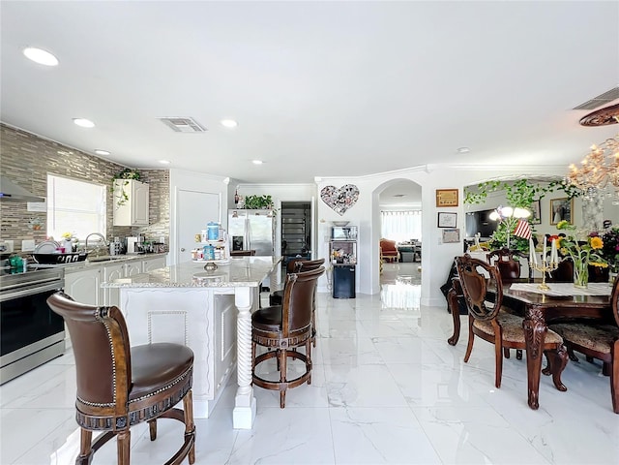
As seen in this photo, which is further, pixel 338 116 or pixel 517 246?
pixel 517 246

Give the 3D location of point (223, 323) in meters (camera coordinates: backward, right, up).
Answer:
(-2.19, -0.64, -0.67)

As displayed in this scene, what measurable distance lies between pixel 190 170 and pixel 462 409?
16.7 ft

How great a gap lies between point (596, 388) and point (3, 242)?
218 inches

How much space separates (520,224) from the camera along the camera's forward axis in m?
3.71

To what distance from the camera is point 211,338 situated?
1.97 meters

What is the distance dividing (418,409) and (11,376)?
3.33m

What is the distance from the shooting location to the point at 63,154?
369 centimetres

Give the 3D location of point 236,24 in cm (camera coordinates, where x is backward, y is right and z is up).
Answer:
(-152, -38, 107)

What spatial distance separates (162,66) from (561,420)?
3.51 m

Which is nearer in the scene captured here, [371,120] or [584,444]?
[584,444]

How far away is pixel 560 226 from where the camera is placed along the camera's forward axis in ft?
9.07

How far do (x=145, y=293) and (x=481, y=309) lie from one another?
268cm

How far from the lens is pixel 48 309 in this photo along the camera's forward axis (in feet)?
9.46

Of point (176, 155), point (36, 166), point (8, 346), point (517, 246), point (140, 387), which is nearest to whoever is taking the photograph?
point (140, 387)

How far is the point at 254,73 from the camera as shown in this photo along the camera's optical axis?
78.0 inches

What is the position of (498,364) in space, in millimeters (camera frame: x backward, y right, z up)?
(-2365, 1523, -1064)

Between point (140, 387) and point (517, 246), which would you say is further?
point (517, 246)

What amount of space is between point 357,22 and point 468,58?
0.80 meters

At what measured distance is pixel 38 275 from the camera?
8.93 feet

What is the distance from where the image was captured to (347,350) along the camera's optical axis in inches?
123

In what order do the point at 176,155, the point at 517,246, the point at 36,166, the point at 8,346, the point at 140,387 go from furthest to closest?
1. the point at 517,246
2. the point at 176,155
3. the point at 36,166
4. the point at 8,346
5. the point at 140,387

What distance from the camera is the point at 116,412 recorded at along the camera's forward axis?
48.3 inches
